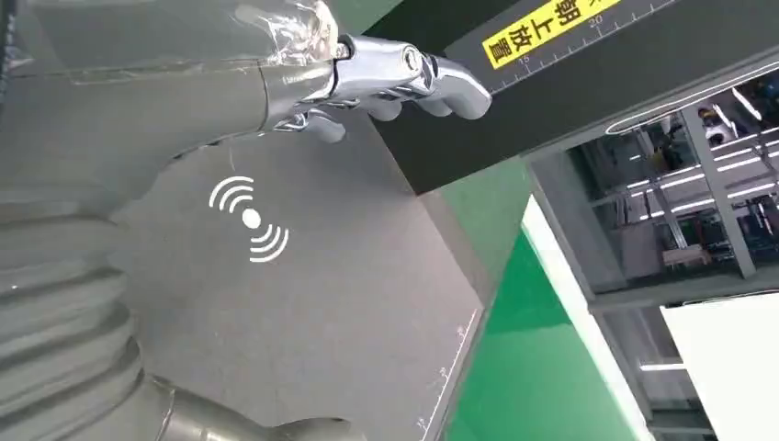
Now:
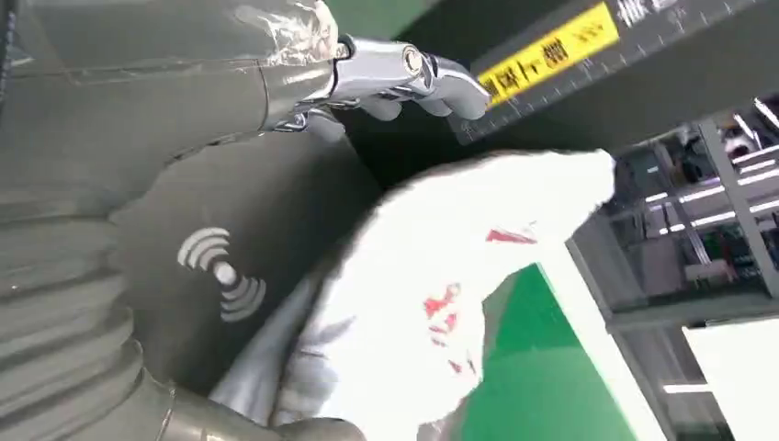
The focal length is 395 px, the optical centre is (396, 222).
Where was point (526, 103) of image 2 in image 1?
[538, 60]
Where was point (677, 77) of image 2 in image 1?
[684, 34]
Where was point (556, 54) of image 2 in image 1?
[569, 11]
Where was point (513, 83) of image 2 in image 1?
[526, 40]
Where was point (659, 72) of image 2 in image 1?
[667, 29]
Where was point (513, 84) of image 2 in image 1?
[526, 42]
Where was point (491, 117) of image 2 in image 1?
[503, 75]
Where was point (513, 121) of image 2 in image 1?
[525, 80]
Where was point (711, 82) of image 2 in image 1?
[715, 38]
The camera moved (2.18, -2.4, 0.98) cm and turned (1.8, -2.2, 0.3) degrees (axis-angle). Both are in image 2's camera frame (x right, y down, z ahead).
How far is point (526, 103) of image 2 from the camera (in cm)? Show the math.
Match in image 1: (538, 60)
Lens distortion: small
Corrected for the turn = (538, 60) rotated by (-1.8, 2.2, -0.3) degrees = (553, 71)
Parallax in y = 71 - 103 = -32 px
Pixels from centre = 71 - 222 = -151 px
Depth = (focal length * move down - pixels from centre * move ahead) / parallax = (395 * (-2.4) - (-151) * 0.98) / (-32) = (-948 - (-147.98)) / (-32) = -800.02 / (-32) = 25.0 cm
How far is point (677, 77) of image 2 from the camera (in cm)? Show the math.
Match in image 1: (684, 34)
Lens distortion: small
Corrected for the turn = (684, 34) rotated by (-1.8, 2.2, -0.3) degrees = (702, 42)
Parallax in y = 42 - 77 = -35 px
Pixels from centre = 42 - 222 = -180 px
Depth = (focal length * move down - pixels from centre * move ahead) / parallax = (395 * (-2.4) - (-180) * 0.98) / (-35) = (-948 - (-176.4)) / (-35) = -771.6 / (-35) = 22.0 cm
